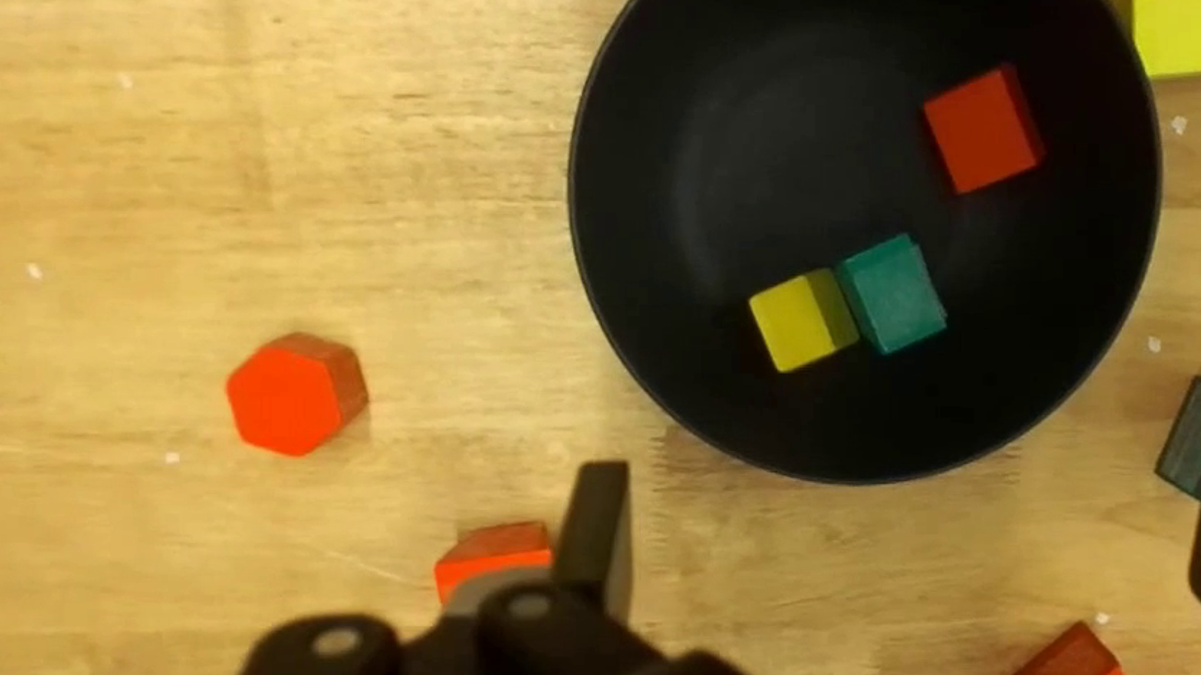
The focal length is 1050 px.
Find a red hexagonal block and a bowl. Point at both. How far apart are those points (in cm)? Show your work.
Red hexagonal block: at (292, 395), depth ≈ 35.0 cm
Bowl: at (759, 79), depth ≈ 35.3 cm
Difference in the image plane ≈ 18.8 cm
Depth difference = 35.3 − 35.0 = 0.3 cm
Straight-line distance = √(difference in the image plane² + depth difference²) = √(18.8² + 0.3²) = 18.8 cm
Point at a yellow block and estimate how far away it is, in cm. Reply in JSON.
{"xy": [800, 322], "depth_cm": 36.4}
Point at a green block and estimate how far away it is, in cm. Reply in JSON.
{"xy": [894, 293], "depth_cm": 34.2}
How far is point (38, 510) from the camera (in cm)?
38.8
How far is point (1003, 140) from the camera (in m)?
0.341
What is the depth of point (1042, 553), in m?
0.398
